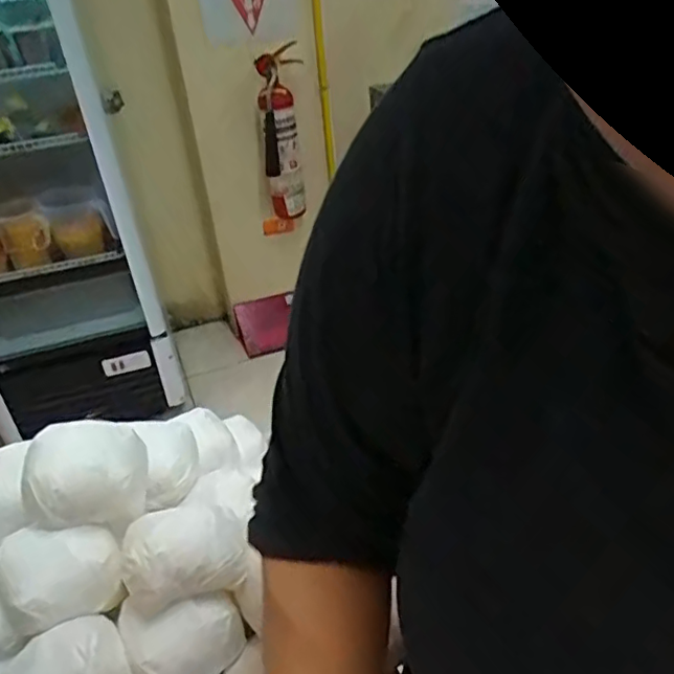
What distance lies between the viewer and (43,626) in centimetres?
43.0

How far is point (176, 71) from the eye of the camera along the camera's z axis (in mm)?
1797

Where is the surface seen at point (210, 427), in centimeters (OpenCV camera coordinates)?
(-12.2, 8.8, 60.9)

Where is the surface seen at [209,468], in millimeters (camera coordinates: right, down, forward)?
(-118, 122, 583)

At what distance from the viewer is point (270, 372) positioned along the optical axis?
86.45 inches

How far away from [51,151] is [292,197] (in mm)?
707

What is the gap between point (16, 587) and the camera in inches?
16.83

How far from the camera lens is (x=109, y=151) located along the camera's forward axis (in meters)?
1.606

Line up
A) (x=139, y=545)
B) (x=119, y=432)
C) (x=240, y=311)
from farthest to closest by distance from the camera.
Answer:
1. (x=240, y=311)
2. (x=119, y=432)
3. (x=139, y=545)

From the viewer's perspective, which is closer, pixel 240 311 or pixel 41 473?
pixel 41 473

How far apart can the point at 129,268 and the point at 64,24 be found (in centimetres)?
67.8

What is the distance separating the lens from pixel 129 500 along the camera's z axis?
1.521 feet

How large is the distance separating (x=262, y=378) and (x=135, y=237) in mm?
638

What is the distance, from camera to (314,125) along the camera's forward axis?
1838 millimetres

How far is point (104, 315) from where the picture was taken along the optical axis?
1.895 metres

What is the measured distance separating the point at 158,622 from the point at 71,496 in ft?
0.345

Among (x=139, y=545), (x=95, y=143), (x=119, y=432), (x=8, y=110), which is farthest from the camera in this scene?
(x=95, y=143)

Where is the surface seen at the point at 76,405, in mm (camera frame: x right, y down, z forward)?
(-753, 198, 1822)

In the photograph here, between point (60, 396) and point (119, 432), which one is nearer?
point (119, 432)

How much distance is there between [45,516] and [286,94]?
1.464 m

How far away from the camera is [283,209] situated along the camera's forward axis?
1941mm

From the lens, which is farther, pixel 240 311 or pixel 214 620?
pixel 240 311

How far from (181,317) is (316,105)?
3.100 feet
